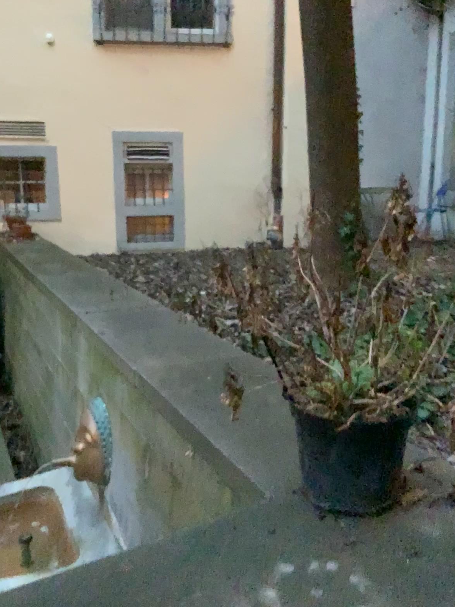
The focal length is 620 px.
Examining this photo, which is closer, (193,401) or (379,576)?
(379,576)

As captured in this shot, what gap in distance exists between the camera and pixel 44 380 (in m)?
4.13

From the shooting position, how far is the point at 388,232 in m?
1.25

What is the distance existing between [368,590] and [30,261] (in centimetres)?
408

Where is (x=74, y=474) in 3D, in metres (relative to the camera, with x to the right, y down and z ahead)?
(-0.71, 0.79, 2.89)

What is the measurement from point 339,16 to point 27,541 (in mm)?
3378

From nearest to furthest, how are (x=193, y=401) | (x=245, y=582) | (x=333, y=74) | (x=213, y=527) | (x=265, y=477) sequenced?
(x=245, y=582), (x=213, y=527), (x=265, y=477), (x=193, y=401), (x=333, y=74)

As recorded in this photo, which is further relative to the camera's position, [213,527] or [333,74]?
[333,74]

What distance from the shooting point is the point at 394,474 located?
135 centimetres

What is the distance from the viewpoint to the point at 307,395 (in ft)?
4.48

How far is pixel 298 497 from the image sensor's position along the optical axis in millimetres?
1398

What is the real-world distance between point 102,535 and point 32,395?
207cm

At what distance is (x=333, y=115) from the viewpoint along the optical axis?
3972 millimetres

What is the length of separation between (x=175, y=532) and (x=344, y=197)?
284 centimetres

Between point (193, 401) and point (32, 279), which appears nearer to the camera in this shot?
point (193, 401)

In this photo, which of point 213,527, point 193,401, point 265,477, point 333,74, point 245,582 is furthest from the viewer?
point 333,74

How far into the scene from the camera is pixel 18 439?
14.5ft

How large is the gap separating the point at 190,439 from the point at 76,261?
3.02 metres

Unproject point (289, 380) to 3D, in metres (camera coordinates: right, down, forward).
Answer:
(0.14, 0.17, 1.37)

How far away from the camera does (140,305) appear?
3227mm

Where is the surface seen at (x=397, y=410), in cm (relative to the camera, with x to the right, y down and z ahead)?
(36, 22, 132)

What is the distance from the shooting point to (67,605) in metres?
1.03

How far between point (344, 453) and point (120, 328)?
1.69 meters
